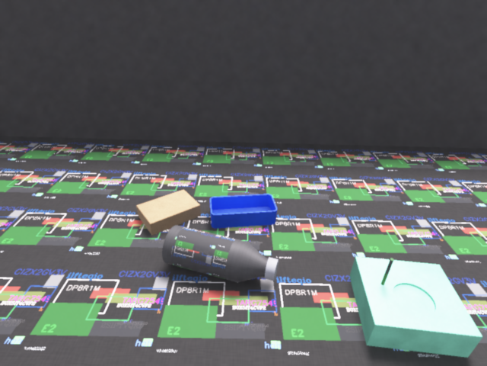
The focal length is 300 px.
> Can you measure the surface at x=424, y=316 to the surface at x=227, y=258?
About 25.0 cm
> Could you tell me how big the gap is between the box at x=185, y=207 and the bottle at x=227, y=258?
About 5.3 cm
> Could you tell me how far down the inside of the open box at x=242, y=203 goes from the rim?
About 2.9 cm
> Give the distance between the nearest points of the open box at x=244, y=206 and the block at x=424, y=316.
About 15.9 cm
